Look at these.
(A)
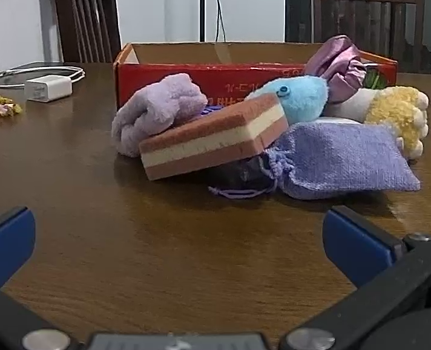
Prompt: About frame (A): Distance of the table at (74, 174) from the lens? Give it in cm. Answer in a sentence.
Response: Seen from the camera, the table at (74, 174) lies at a depth of 36 centimetres.

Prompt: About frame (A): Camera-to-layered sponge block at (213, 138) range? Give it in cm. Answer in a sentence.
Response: The camera's distance to the layered sponge block at (213, 138) comes out to 31 centimetres.

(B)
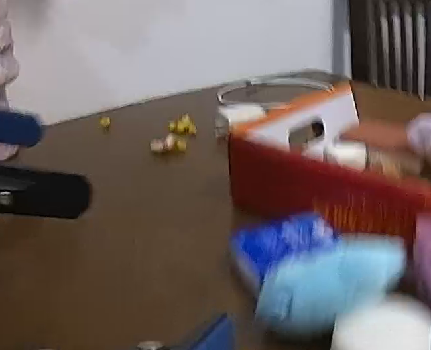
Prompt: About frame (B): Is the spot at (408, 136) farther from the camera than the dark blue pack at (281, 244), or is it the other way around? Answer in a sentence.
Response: Ranking the spot at (408, 136) and the dark blue pack at (281, 244) by depth, the farther comes out as the spot at (408, 136).

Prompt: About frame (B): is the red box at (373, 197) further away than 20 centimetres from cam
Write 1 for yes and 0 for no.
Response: 1

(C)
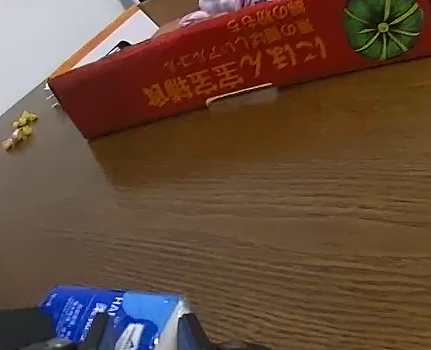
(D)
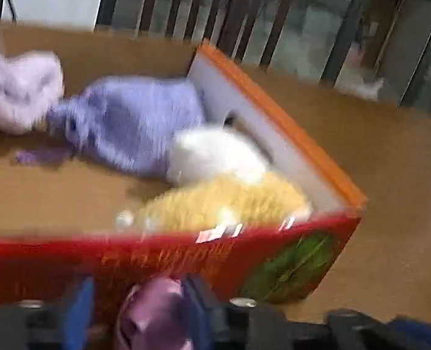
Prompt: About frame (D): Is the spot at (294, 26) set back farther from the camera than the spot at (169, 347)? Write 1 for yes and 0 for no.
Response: 1

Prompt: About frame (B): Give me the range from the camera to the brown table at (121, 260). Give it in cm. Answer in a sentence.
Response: Measured from the camera, the brown table at (121, 260) is 38 centimetres away.

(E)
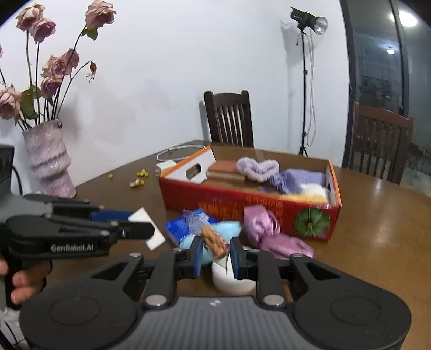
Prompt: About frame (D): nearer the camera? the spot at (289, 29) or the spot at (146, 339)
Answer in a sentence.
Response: Measured from the camera, the closer of the spot at (289, 29) and the spot at (146, 339) is the spot at (146, 339).

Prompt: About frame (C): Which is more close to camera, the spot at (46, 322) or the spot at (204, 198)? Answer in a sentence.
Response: Of the spot at (204, 198) and the spot at (46, 322), the one nearer the lens is the spot at (46, 322).

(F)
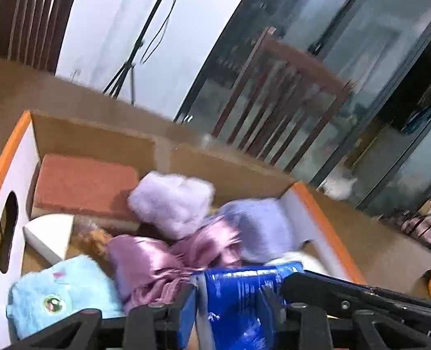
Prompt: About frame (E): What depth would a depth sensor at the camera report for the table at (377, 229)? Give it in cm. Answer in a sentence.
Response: The table at (377, 229) has a depth from the camera of 29 centimetres.

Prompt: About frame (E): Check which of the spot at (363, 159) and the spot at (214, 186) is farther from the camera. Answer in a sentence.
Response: Of the spot at (363, 159) and the spot at (214, 186), the one sitting further away is the spot at (363, 159).

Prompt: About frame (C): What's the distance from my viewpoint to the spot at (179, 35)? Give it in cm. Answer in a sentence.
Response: In camera coordinates, the spot at (179, 35) has a depth of 33 centimetres.

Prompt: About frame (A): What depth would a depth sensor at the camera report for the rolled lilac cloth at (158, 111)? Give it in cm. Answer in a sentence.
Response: Seen from the camera, the rolled lilac cloth at (158, 111) lies at a depth of 33 centimetres.

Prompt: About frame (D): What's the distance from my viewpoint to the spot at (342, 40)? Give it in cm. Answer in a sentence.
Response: The camera is separated from the spot at (342, 40) by 210 centimetres.

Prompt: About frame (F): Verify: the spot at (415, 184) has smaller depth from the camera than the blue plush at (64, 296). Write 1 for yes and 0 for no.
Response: 0

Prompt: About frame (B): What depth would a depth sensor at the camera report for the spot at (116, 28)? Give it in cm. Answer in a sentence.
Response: From the lens, the spot at (116, 28) is about 73 centimetres away.

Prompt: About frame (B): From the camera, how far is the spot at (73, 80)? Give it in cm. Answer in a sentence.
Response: Along the camera's viewing axis, the spot at (73, 80) is 72 centimetres out.

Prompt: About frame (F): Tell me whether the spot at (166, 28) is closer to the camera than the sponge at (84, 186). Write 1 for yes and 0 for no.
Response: 0

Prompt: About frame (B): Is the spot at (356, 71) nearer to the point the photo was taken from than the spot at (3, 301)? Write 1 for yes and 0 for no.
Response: 0

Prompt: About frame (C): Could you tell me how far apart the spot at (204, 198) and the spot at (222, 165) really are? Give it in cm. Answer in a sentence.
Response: From the spot at (204, 198) to the spot at (222, 165) it is 3 centimetres.

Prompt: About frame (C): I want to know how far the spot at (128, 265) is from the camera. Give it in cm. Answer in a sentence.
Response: Measured from the camera, the spot at (128, 265) is 24 centimetres away.

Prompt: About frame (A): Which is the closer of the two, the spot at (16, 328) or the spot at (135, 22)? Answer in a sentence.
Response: The spot at (16, 328) and the spot at (135, 22) differ in depth, and the closer of them is the spot at (16, 328).

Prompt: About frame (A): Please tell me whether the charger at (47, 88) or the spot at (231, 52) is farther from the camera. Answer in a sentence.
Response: Between the charger at (47, 88) and the spot at (231, 52), the greater distance from the camera belongs to the spot at (231, 52).

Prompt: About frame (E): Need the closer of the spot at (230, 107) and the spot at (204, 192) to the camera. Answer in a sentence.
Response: The spot at (230, 107) and the spot at (204, 192) differ in depth, and the closer of them is the spot at (204, 192).

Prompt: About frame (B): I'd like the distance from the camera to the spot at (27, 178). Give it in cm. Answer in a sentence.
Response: The camera sees the spot at (27, 178) at a depth of 19 centimetres.

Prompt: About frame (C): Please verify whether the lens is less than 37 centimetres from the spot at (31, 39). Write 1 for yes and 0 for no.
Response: 0

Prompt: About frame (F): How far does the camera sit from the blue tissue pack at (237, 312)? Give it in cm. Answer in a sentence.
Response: The estimated depth of the blue tissue pack at (237, 312) from the camera is 15 centimetres.

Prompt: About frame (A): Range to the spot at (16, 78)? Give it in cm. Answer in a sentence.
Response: The camera is separated from the spot at (16, 78) by 77 centimetres.

